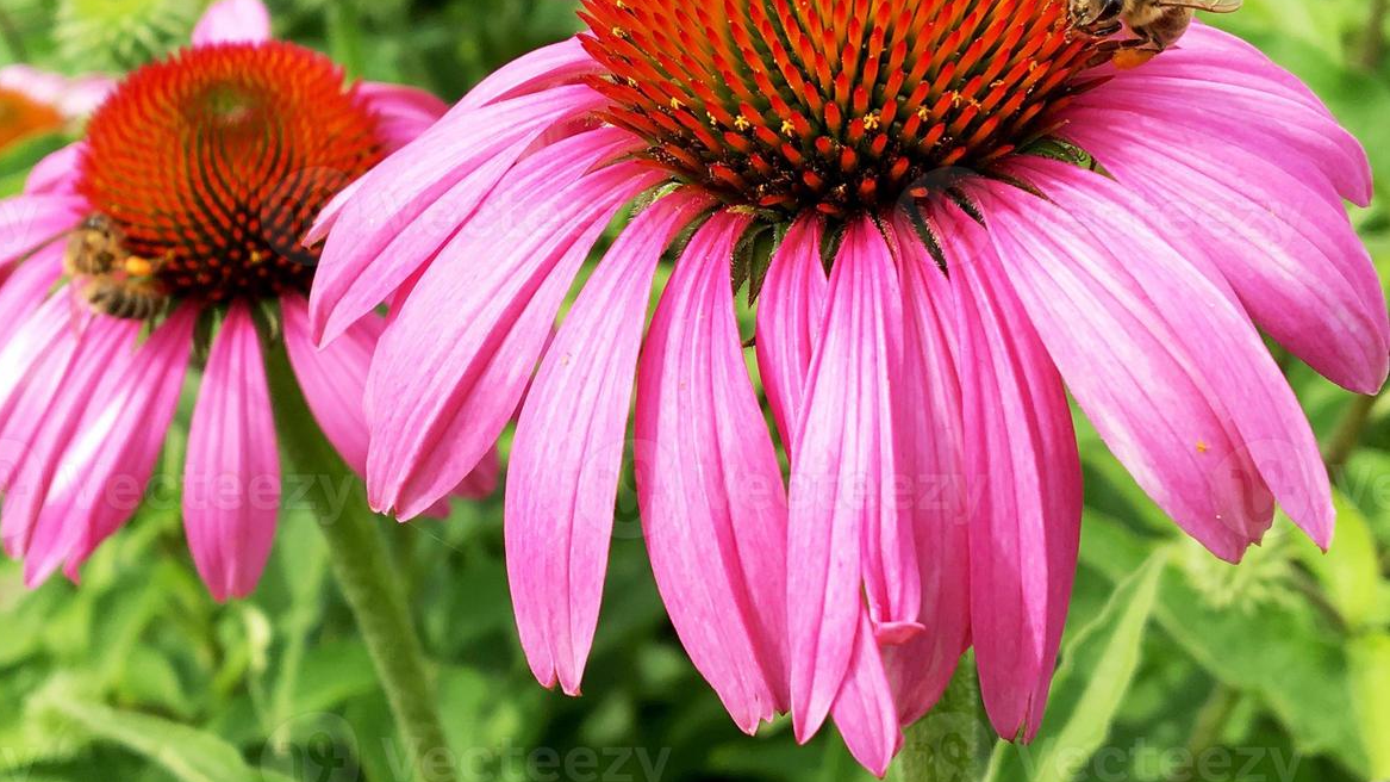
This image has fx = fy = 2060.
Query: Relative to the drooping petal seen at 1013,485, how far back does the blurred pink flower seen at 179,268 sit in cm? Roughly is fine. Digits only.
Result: 6
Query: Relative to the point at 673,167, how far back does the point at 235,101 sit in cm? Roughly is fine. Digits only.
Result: 4
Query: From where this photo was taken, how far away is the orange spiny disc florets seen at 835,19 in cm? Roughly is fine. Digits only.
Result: 16
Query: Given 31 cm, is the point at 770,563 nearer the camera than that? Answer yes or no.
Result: Yes
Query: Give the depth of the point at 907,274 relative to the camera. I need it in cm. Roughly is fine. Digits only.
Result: 15
